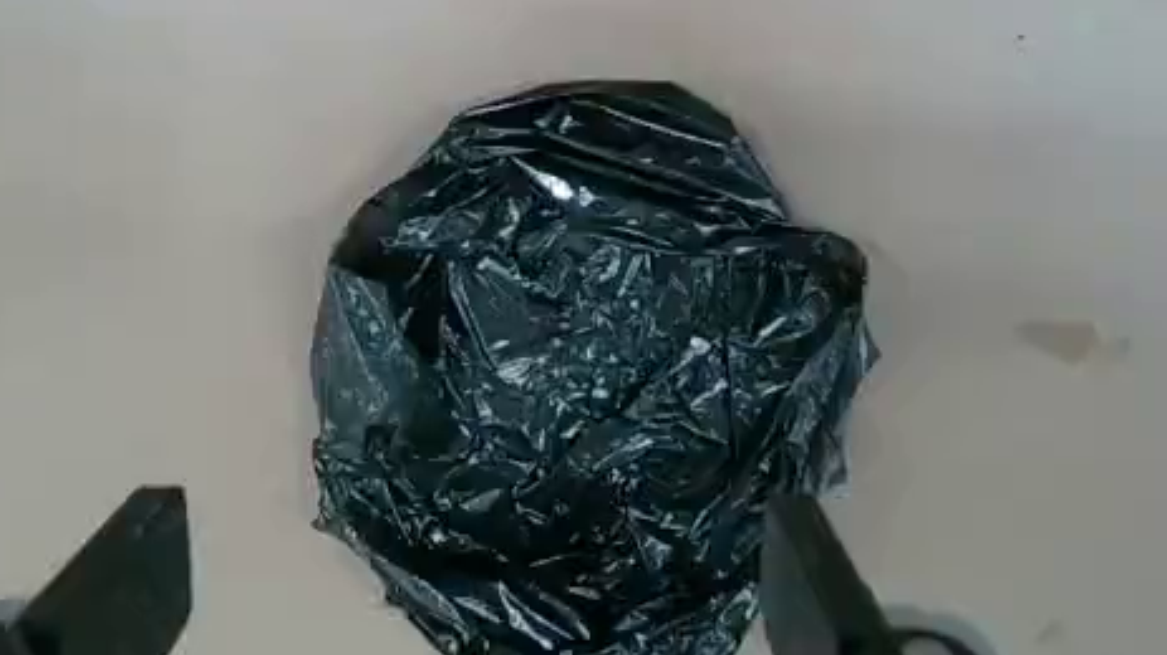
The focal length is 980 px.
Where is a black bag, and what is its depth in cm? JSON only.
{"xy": [588, 346], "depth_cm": 60.8}
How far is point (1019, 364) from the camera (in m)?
0.617
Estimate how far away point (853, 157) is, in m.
0.595
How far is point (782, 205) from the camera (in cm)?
56.7
